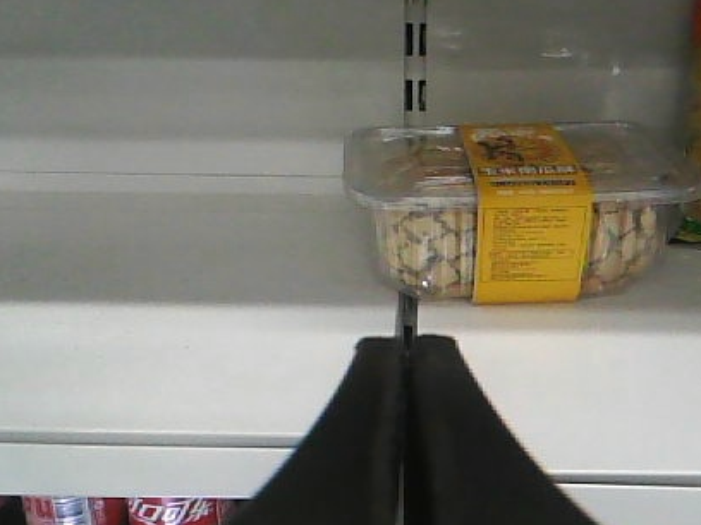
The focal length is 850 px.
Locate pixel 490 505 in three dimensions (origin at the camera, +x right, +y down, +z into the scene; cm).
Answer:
(1.2, 2.1, 7.7)

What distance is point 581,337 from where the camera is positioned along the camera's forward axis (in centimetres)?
54.0

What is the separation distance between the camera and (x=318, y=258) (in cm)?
66.5

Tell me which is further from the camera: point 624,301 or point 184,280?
point 184,280

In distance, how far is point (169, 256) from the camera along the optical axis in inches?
26.73

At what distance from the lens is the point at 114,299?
2.035 feet

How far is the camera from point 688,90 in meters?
0.684

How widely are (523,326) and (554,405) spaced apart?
8.6cm

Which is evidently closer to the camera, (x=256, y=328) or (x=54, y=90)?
(x=256, y=328)

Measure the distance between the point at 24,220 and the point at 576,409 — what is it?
1.667 ft

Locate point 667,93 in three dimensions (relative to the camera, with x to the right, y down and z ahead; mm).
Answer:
(270, -144, 699)

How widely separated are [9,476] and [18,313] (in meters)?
0.152

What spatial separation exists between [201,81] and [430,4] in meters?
0.214

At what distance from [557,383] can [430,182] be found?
151 millimetres

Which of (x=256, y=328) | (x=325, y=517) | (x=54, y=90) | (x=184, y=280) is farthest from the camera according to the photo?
(x=54, y=90)

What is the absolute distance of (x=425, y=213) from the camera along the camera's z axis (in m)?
0.547

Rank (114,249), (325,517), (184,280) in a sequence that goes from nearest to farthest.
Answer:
(325,517) → (184,280) → (114,249)

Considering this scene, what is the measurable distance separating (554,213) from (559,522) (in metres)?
0.472

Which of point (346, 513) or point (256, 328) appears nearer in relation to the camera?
point (346, 513)

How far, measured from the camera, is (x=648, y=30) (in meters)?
0.677

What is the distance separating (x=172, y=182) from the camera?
0.795m

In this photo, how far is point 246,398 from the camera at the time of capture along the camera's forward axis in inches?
19.92

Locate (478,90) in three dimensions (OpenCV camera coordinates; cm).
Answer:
(11.1, -14.9, 71.9)
